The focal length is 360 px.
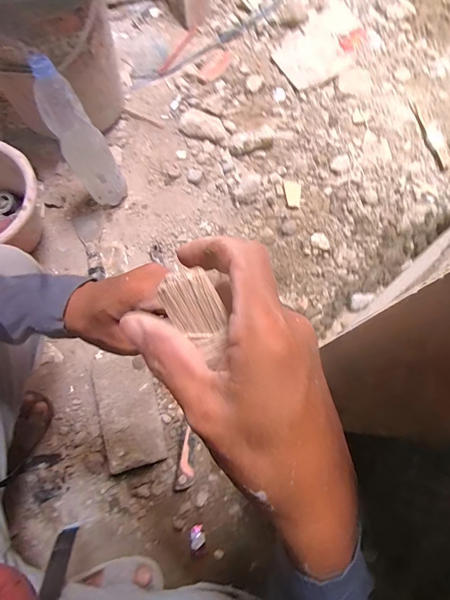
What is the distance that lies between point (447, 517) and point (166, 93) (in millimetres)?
1142

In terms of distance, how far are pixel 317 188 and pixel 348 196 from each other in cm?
7.7

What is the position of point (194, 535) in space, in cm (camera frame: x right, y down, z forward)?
(-5.3, 42.1, 64.4)

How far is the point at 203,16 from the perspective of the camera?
1044 millimetres

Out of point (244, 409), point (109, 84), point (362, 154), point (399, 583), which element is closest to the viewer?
point (244, 409)

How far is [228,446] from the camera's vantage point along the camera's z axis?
160mm

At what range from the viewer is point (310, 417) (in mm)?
158

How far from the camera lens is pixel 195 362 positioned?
0.567 ft

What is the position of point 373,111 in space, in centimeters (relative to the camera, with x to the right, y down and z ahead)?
(38.2, -48.2, 91.2)

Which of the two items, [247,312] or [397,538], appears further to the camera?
[397,538]

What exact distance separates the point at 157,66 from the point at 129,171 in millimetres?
330

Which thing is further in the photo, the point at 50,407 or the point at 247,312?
the point at 50,407

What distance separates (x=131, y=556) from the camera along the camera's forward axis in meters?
0.638

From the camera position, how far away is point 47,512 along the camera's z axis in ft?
2.195

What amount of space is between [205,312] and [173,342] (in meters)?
0.021

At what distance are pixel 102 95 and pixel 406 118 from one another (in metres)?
0.753

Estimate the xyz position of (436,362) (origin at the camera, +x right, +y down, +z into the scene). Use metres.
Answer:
(0.111, 0.033, 0.184)

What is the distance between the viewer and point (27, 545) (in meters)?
0.648

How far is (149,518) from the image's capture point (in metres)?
0.657

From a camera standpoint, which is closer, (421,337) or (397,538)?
(421,337)

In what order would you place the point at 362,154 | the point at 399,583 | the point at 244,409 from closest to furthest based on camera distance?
the point at 244,409
the point at 399,583
the point at 362,154

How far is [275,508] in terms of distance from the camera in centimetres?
15.8

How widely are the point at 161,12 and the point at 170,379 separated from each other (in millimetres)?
1253
